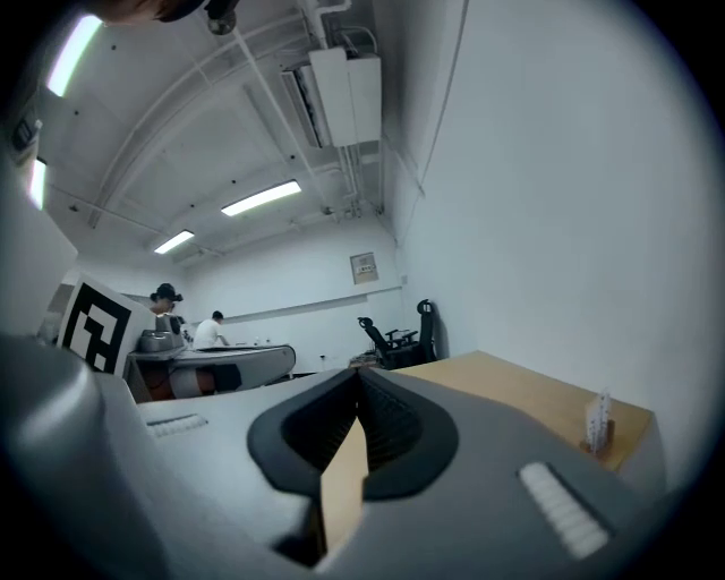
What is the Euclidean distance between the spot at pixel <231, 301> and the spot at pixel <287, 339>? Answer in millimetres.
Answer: 1632 millimetres.
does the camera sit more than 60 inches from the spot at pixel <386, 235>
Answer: Yes.
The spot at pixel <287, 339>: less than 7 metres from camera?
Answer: Yes.
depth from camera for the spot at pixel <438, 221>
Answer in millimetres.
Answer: 1219 millimetres.
